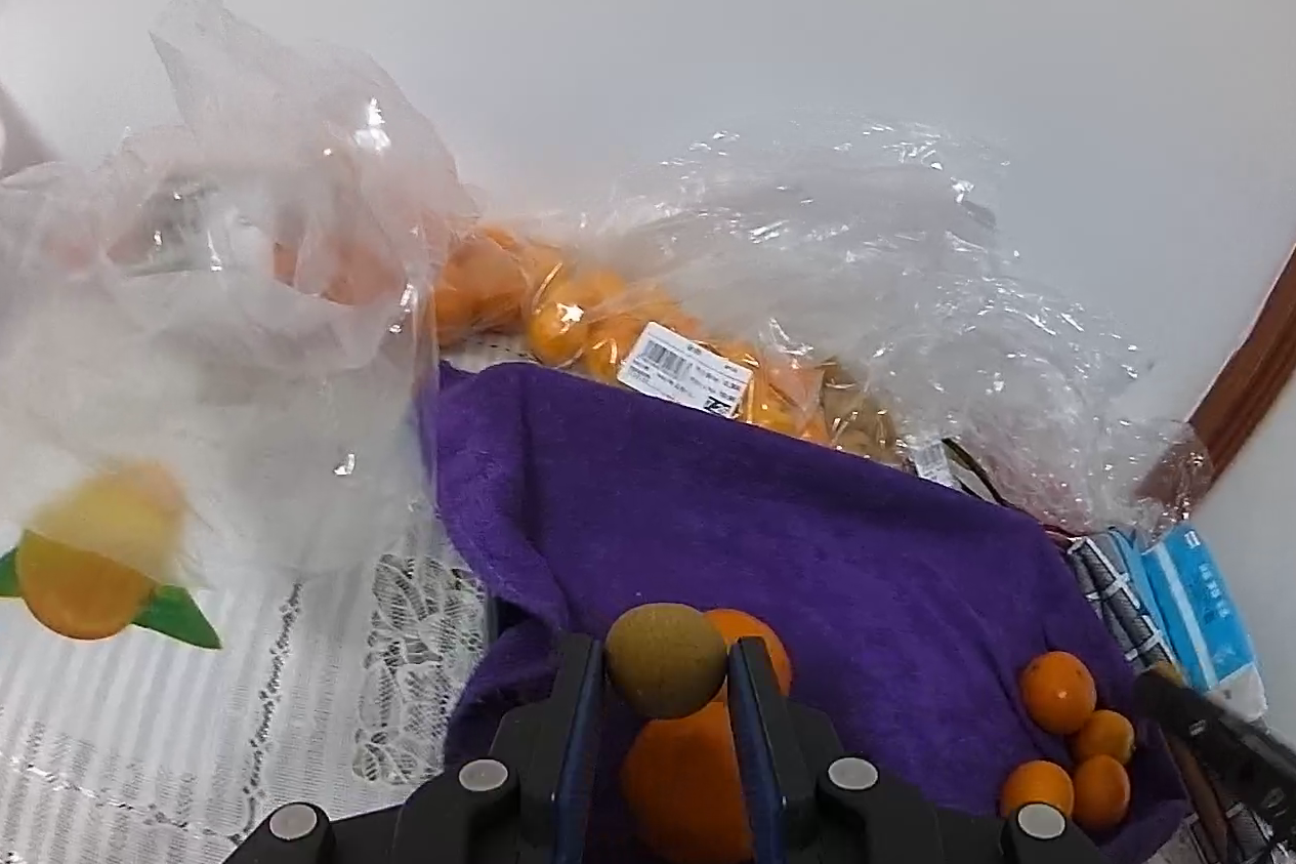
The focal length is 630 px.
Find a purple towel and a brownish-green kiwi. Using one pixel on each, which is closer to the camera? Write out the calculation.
Purple towel: pixel (778, 523), depth ≈ 27.6 cm
Brownish-green kiwi: pixel (665, 661), depth ≈ 11.3 cm
Depths: 11.3 < 27.6
Closer: brownish-green kiwi
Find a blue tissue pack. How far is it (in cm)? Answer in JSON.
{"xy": [1198, 605], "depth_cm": 34.0}
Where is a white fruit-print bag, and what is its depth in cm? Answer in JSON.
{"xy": [163, 400], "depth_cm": 17.3}
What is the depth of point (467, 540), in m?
0.157
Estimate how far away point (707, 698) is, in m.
0.115
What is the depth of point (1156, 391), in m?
0.509
